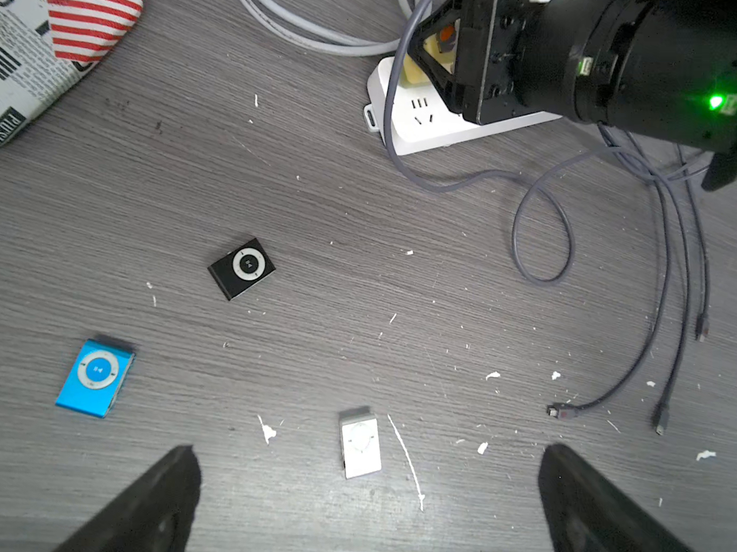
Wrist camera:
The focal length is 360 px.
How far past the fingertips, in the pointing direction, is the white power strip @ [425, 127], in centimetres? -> Approximately 25.9 cm.
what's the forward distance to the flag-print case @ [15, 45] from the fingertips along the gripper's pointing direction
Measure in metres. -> Something like 0.187 m.
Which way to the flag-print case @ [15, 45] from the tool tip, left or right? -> Going by the photo, left.
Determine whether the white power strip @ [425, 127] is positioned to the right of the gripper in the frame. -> Yes.
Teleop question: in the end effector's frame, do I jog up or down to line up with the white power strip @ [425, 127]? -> Shift up.
